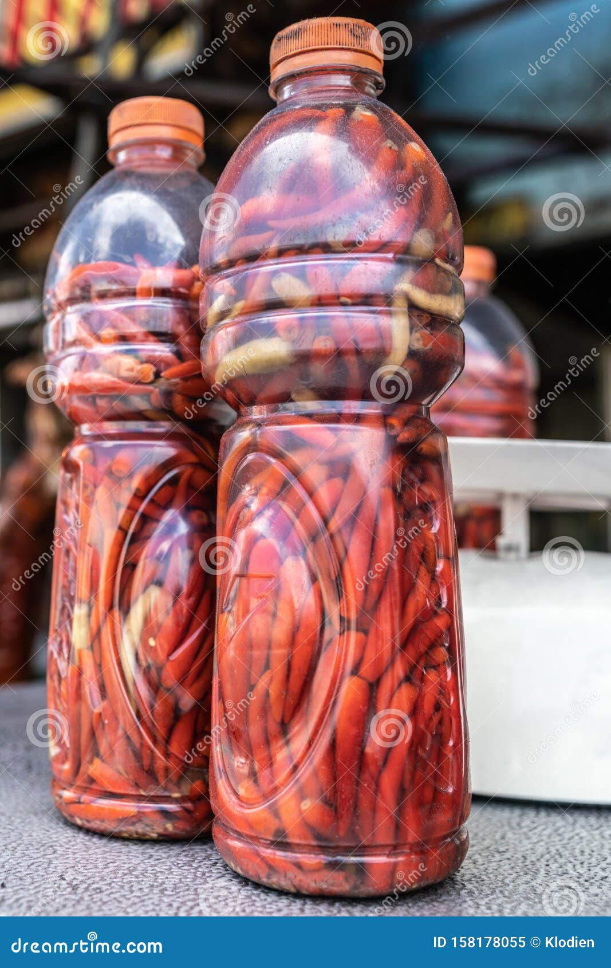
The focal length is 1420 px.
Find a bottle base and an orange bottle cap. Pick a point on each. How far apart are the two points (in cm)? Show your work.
Bottle base: at (342, 865), depth: about 37.0 cm
Orange bottle cap: at (326, 46), depth: about 39.9 cm
Difference in the image plane: about 22.3 cm
Depth difference = 39.9 - 37.0 = 2.9 cm
Straight-line distance = sqrt(difference in the image plane^2 + depth difference^2) = sqrt(22.3^2 + 2.9^2) = 22.5 cm
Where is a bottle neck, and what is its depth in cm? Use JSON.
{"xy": [327, 84], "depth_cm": 40.4}
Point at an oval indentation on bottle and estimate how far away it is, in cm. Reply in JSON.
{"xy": [275, 630], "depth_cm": 38.0}
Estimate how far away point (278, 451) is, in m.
0.38
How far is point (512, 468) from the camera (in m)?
0.48
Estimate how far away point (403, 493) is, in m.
0.38
